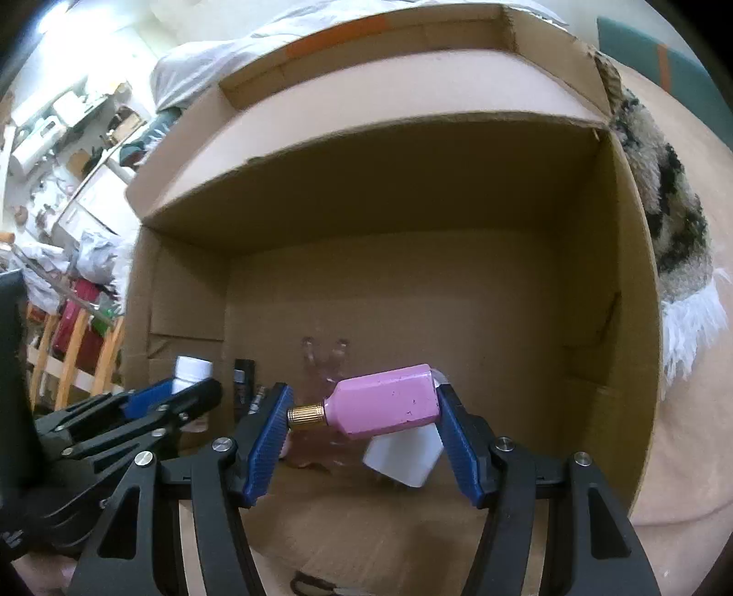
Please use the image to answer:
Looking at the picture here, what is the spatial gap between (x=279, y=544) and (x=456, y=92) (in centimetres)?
22.1

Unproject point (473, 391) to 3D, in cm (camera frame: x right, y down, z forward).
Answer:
(6.7, 4.5, 16.0)

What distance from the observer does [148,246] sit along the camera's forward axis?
159mm

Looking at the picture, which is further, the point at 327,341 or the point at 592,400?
the point at 327,341

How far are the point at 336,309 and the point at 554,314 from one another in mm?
148

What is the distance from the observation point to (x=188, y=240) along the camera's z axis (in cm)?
19.0

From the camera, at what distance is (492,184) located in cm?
11.7

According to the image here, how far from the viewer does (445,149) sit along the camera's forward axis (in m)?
0.097

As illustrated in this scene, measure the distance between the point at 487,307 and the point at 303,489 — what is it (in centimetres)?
16.6

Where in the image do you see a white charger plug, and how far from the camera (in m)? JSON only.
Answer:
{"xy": [403, 454], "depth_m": 0.147}

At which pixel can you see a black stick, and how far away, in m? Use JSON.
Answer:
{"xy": [243, 372], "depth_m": 0.213}

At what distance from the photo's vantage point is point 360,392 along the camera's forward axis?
0.347 feet

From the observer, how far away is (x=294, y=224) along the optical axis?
178 mm

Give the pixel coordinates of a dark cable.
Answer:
(316, 585)

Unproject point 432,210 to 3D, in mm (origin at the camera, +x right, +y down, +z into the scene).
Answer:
(39, -62, 152)

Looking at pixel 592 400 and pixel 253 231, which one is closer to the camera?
pixel 592 400

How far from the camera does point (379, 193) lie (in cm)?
13.8

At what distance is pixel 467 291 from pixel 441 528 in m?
0.141

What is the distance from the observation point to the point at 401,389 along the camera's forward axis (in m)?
0.105

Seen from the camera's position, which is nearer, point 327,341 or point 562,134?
point 562,134
